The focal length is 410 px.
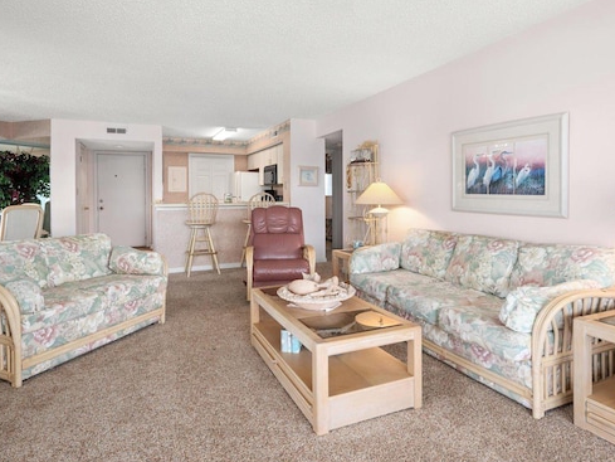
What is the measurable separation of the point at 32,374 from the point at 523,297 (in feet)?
9.28

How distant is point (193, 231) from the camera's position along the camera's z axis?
6.25 meters

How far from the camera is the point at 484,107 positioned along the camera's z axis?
3.34 m

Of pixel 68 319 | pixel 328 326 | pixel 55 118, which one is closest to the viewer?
pixel 328 326

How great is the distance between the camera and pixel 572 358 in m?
2.02

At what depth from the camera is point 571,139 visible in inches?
106

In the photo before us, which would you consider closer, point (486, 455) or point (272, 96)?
point (486, 455)

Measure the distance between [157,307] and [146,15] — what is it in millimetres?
2265

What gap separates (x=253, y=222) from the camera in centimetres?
472

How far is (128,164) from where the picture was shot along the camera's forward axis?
8.60 meters

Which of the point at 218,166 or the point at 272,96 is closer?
the point at 272,96

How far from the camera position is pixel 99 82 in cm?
444

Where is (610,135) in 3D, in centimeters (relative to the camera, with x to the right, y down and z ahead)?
(187, -59, 246)

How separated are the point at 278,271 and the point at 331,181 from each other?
4747 millimetres

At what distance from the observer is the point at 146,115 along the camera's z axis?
6137 mm

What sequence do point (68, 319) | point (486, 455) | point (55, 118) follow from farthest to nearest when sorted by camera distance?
1. point (55, 118)
2. point (68, 319)
3. point (486, 455)

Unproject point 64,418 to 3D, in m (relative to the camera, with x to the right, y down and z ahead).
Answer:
(-1.20, 0.93, 2.08)

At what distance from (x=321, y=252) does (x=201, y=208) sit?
2.07 metres

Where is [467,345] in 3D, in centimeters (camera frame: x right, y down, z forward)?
(94, 67, 236)

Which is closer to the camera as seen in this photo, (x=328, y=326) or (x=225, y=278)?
(x=328, y=326)

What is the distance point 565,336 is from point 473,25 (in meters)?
2.20

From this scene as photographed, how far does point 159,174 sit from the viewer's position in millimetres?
7039

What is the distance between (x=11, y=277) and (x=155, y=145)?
15.5 ft
